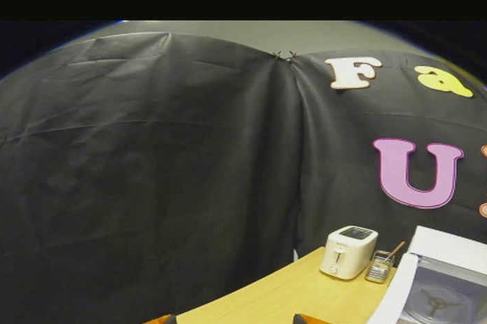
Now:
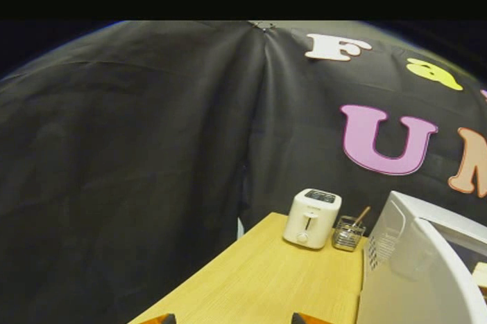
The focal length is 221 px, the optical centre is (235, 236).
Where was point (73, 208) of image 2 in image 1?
[153, 237]
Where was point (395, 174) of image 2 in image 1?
[429, 207]
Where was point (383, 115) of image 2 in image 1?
[411, 146]
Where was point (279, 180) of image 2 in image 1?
[327, 218]
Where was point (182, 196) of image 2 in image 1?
[240, 231]
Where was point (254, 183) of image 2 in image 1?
[306, 220]
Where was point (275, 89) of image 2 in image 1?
[317, 133]
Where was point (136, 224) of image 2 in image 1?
[202, 252]
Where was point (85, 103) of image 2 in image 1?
[158, 161]
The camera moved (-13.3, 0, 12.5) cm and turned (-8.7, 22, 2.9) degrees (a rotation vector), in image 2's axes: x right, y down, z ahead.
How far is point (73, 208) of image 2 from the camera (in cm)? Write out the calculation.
In image 1: (153, 237)
Lens distortion: too large to triangulate
Estimated depth ≈ 38.8 cm
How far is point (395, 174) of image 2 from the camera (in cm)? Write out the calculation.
In image 1: (429, 207)
Lens distortion: too large to triangulate
Estimated depth ≈ 55.7 cm
